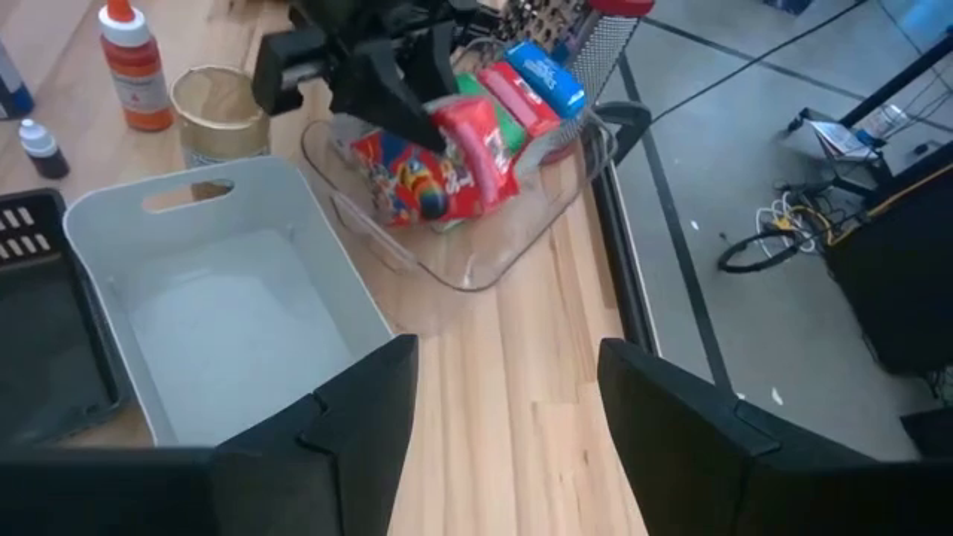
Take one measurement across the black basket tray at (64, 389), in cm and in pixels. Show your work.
Actual size ~ 14.2 cm
Edges: (64, 203), (64, 435)
Size in the image = 435 - 203 = 232 px
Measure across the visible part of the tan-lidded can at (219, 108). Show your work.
Actual size ~ 6.3 cm
Edges: (212, 65), (229, 159)
Size in the image = sqrt((229 - 212)**2 + (159 - 65)**2) = 96 px
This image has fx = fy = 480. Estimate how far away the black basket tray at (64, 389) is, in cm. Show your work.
Distance = focal length * actual size / size in the image = 480 * 14.2 / 232 = 29.4 cm
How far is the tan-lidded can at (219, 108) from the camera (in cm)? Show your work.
Distance = focal length * actual size / size in the image = 480 * 6.3 / 96 = 31.5 cm
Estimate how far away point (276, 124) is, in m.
0.452
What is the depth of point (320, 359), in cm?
35.8
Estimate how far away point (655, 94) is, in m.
2.359
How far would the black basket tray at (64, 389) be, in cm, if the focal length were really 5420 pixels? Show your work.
Distance = focal length * actual size / size in the image = 5420 * 14.2 / 232 = 331.7 cm
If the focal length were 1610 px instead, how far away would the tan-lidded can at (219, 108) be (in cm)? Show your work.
Distance = focal length * actual size / size in the image = 1610 * 6.3 / 96 = 105.7 cm
